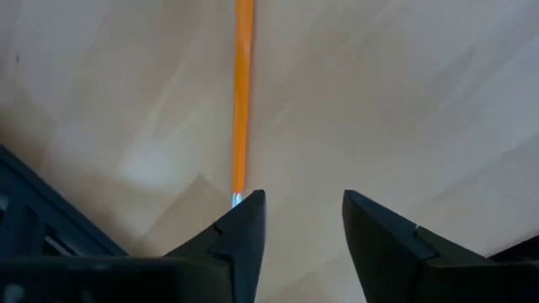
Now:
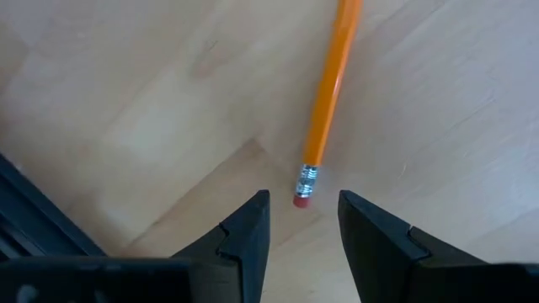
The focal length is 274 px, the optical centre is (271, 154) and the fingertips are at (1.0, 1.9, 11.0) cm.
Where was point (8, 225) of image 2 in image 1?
[58, 234]
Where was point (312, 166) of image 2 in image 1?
[238, 193]
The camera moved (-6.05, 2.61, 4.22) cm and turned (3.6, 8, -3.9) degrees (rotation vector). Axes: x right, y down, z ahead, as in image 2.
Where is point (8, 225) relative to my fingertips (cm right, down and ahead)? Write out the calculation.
Same point in image 1: (58, 234)
Lens distortion: small, but there's too little parallax to triangulate reliably
Depth ≈ 13.6 cm
Right of the camera ≈ -13.2 cm
Down from the camera ≈ 3.6 cm
From the fingertips = (right, down, depth) - fingertips = (-13.2, 3.6, 13.6) - (1.0, 1.9, 11.0) = (-14.2, 1.7, 2.6) cm
Between the fingers? no
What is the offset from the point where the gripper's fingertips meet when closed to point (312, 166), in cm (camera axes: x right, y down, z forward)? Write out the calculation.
Same point in image 1: (238, 193)
Lens distortion: small
With the camera's turn undone = (238, 193) rotated by (-3.6, -8, 3.9) degrees = (194, 208)
Shift in x = 194 - 312 = -118 px
Pixels from centre = 194 - 271 = -77 px
Depth = (focal length · move right - pixels from centre · move ahead) / shift = (274 · (-6.05) - (-77) · 4.22) / (-118) = (-1657.7 - (-324.94)) / (-118) = -1332.76 / (-118) = 11.3 cm
Right of the camera = (x - centre x) · depth / focal length = (312 - 271) · 11.3 / 274 = 1.7 cm
Down from the camera = (y - centre y) · depth / focal length = (166 - 154) · 11.3 / 274 = 0.5 cm
From the fingertips = (right, down, depth) - fingertips = (1.7, 0.5, 11.3) - (1.0, 1.9, 11.0) = (0.7, -1.4, 0.3) cm
Between the fingers? maybe
